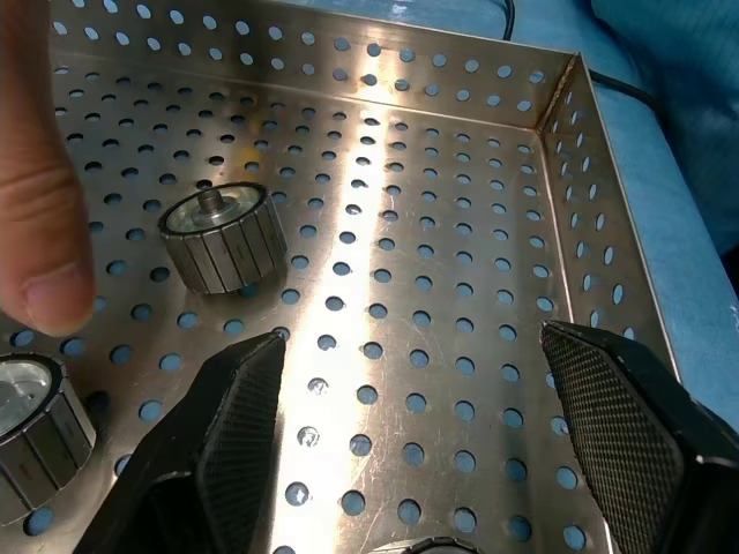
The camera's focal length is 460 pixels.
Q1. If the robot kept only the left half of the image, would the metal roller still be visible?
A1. yes

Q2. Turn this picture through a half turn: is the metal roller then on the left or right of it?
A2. right

